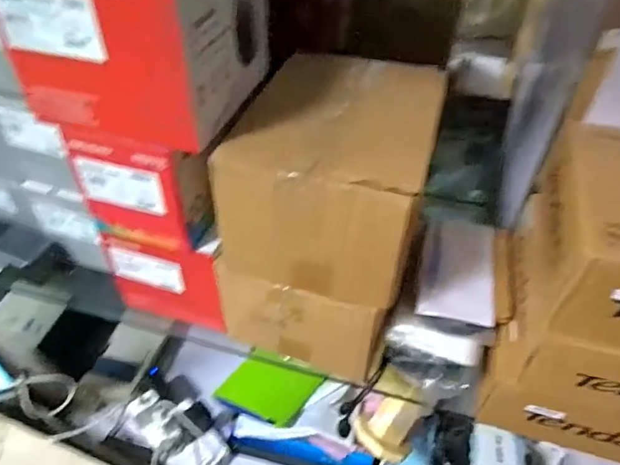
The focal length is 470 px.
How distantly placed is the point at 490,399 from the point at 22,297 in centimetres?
79.0

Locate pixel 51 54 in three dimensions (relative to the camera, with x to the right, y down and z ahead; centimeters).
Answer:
(-20.9, -14.2, 38.8)

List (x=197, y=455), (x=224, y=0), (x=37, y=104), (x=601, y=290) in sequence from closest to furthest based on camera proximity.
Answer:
(x=601, y=290)
(x=224, y=0)
(x=37, y=104)
(x=197, y=455)

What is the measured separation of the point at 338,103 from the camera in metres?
0.47

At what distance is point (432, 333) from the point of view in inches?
19.31

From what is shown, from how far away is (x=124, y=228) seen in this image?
0.51m

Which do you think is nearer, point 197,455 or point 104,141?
point 104,141

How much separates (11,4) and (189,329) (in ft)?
2.46

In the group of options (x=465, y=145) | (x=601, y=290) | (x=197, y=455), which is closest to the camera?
(x=601, y=290)

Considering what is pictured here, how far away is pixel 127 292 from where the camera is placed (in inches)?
23.58

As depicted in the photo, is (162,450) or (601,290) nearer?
(601,290)

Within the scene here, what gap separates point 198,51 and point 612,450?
536 millimetres

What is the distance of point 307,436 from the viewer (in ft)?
2.46

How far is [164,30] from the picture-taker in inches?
13.75

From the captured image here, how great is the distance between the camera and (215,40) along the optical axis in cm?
38.7

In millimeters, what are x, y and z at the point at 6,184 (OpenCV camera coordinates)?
(-417, -64, 647)

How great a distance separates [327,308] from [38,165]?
1.500ft

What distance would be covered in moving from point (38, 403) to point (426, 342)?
2.010 feet

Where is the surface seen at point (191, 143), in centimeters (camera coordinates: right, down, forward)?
(-10.2, -7.5, 40.9)

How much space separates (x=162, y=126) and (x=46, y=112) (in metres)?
0.11

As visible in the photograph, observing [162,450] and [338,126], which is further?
[162,450]

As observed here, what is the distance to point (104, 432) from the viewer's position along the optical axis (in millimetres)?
855

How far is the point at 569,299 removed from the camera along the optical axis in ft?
1.19
